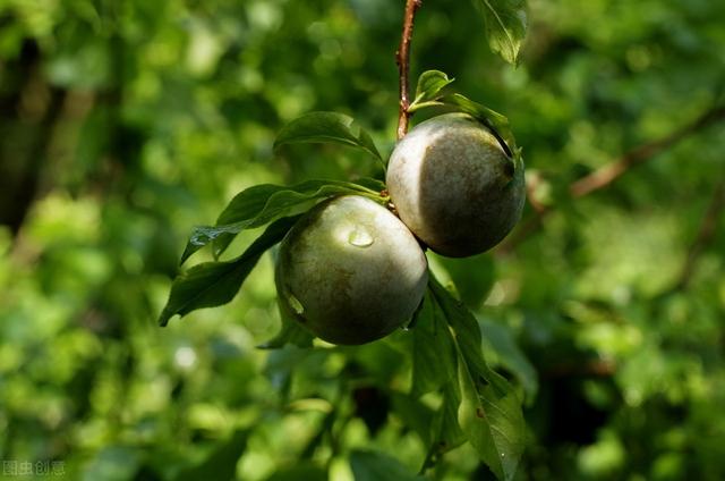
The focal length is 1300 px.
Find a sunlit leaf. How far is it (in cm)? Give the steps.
Pixel: (267, 209)
Edge pixels: (184, 250), (374, 191)
Span in pixels = sqrt((374 - 184)^2 + (250 - 191)^2) = 199 px
Real span ≈ 6.3 cm
Depth = focal length * real span / span in pixels = 1300 * 6.3 / 199 = 41.2 cm
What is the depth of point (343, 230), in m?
0.391
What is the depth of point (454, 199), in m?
0.395
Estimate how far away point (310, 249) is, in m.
0.395
